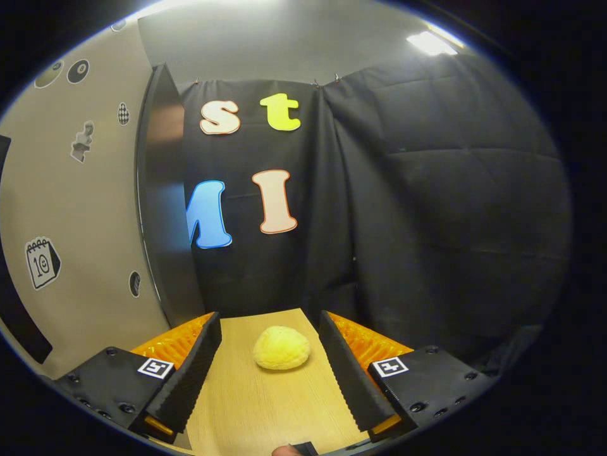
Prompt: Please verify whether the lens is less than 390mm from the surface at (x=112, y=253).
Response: Yes.

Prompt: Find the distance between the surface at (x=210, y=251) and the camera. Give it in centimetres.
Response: I'd estimate 69.6cm.

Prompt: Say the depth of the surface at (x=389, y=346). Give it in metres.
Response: I'd estimate 0.088m.

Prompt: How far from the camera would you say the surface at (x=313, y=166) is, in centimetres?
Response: Looks like 86.3cm.

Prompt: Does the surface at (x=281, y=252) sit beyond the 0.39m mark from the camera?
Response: Yes.

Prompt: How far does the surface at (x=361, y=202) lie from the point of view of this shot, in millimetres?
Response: 807mm or so.

